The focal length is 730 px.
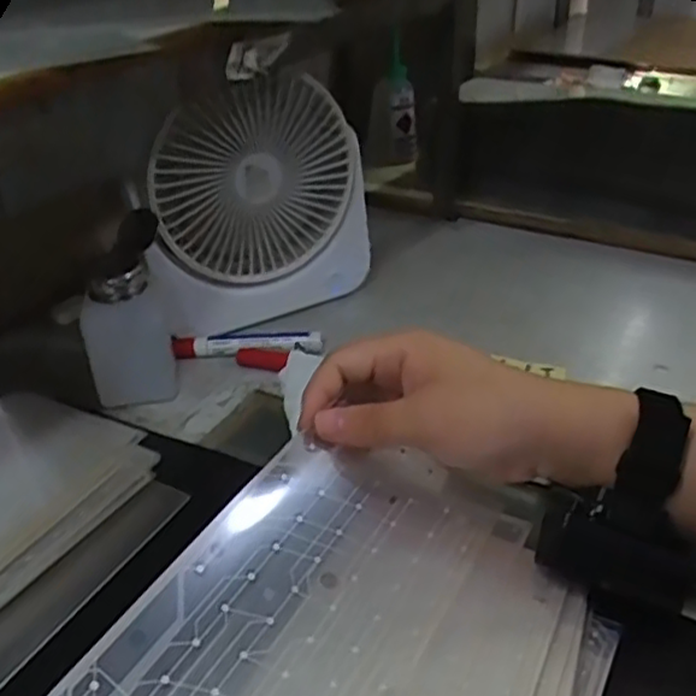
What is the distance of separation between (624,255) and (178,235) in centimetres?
41.2

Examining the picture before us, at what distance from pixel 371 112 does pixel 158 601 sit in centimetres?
75.8

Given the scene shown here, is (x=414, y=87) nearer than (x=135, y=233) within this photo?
No

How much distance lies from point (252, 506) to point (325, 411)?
59 mm

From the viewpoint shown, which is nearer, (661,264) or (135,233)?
(135,233)

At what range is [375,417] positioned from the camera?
1.205 ft

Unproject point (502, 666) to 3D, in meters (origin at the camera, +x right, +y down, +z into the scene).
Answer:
(0.068, 0.141, 0.323)

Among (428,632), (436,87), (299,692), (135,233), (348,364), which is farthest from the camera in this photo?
(436,87)

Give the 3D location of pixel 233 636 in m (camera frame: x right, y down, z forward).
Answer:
(-0.049, 0.124, 0.313)

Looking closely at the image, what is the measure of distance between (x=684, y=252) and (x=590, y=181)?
129 millimetres

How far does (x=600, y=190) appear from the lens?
0.78 metres

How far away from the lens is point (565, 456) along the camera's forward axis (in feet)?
1.19

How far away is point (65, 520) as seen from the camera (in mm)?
407

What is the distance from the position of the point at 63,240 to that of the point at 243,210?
20.4cm

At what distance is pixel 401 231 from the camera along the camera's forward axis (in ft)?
2.44

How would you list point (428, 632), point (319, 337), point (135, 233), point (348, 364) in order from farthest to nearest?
point (319, 337) → point (135, 233) → point (348, 364) → point (428, 632)

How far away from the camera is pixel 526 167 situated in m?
0.83

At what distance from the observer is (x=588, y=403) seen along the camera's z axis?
36.6 cm

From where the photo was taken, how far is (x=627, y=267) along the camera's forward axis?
0.68 metres

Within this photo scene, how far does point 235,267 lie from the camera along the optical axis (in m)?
0.59

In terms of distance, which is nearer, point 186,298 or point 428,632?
point 428,632

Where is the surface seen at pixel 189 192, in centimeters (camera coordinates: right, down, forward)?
(-11.9, -11.7, 55.0)
